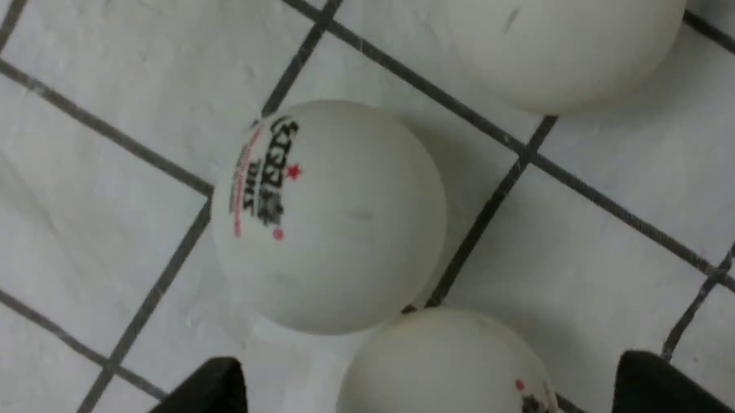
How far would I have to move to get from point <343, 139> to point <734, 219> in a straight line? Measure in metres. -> 0.089 metres
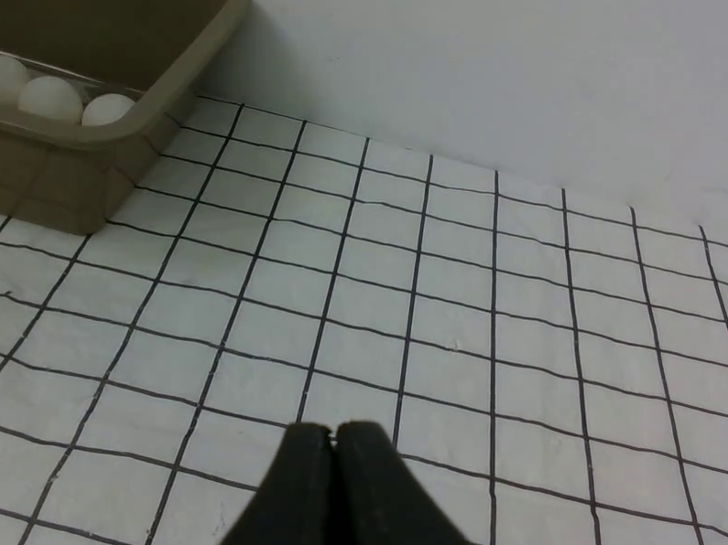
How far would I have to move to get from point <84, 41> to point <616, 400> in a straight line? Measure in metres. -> 0.425 metres
